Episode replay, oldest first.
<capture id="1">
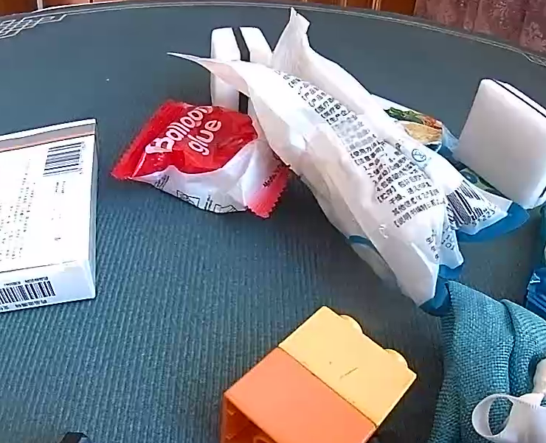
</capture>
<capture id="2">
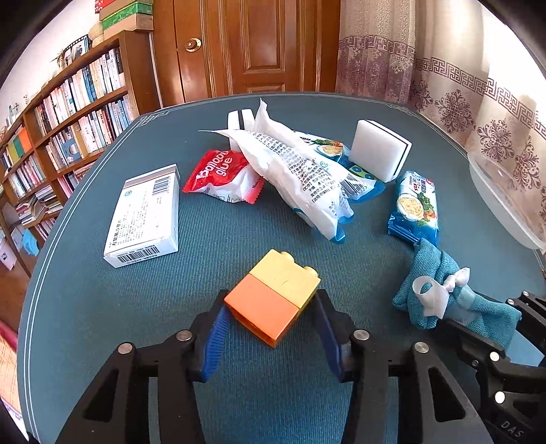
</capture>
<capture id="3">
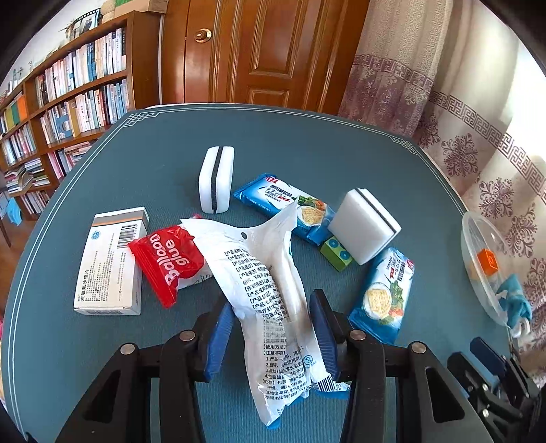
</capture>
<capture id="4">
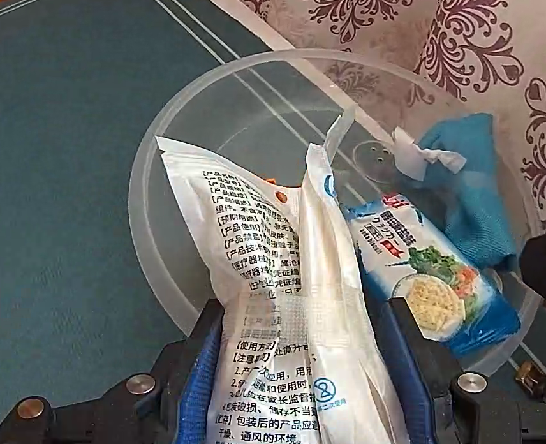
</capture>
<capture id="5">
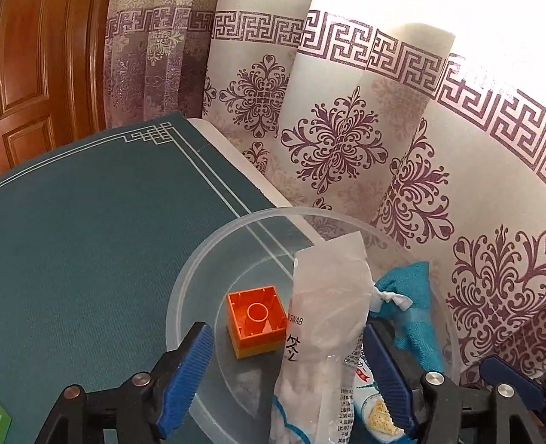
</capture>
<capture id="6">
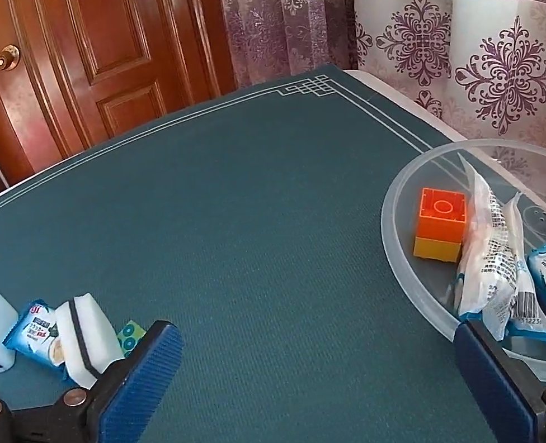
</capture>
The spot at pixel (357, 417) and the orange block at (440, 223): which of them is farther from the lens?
The orange block at (440, 223)
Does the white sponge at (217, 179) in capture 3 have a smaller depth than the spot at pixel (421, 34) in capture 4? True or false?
True
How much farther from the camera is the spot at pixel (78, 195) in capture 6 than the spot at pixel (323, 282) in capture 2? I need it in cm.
24.7 cm
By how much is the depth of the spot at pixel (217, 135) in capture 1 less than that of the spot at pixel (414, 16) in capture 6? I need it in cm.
20.4 cm
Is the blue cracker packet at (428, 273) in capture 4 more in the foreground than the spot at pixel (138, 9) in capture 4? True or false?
True
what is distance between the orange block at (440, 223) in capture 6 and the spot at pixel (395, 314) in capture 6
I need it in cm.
6.5 cm
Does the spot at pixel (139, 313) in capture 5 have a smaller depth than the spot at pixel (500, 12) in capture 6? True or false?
True
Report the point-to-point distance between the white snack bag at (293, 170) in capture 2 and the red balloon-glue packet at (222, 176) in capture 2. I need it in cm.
6.6 cm
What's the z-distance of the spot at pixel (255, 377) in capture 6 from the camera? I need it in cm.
19.2 cm
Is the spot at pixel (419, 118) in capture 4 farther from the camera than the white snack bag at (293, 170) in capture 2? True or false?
True
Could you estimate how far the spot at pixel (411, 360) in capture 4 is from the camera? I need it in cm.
8.4 cm
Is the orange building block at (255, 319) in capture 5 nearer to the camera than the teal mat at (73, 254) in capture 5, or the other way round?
The orange building block
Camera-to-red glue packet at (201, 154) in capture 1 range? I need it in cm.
18.4 cm
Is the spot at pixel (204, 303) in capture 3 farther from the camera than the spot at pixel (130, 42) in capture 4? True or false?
False
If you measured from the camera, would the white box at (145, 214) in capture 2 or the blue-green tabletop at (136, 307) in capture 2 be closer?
The blue-green tabletop
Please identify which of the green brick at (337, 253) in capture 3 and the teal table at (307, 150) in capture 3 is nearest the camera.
The green brick
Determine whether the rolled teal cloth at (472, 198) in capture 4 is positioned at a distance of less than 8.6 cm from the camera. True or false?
False
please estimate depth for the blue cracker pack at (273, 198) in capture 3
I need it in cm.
20.3 cm
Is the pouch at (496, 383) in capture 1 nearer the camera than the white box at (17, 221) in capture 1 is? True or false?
True
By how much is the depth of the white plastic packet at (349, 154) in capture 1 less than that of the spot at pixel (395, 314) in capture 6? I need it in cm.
4.8 cm
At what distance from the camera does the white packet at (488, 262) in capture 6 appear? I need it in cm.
15.9 cm
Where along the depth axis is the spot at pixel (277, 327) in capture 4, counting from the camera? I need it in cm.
9.3 cm
